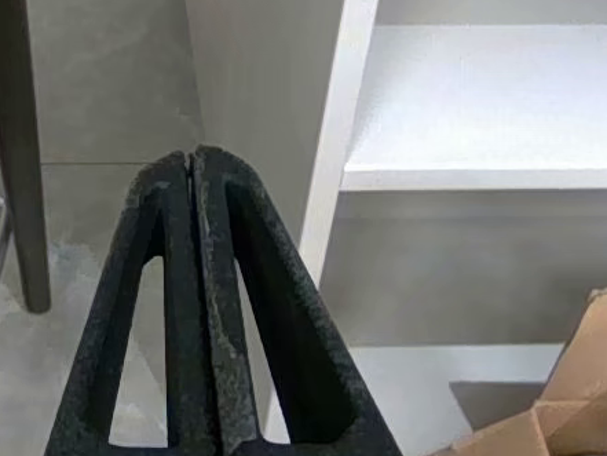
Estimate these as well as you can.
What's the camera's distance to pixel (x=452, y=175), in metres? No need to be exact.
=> 0.56 metres
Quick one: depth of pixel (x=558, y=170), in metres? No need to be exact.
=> 0.57 metres
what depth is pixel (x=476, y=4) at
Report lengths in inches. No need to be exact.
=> 28 inches
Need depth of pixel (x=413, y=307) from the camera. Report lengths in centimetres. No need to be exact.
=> 95 centimetres
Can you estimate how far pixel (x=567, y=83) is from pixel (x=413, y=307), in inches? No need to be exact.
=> 14 inches
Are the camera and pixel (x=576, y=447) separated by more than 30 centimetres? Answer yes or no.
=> yes
